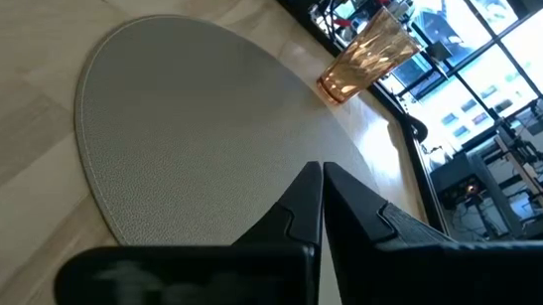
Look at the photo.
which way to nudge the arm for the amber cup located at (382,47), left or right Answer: right
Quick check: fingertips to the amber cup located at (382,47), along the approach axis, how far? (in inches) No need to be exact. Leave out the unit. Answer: 15
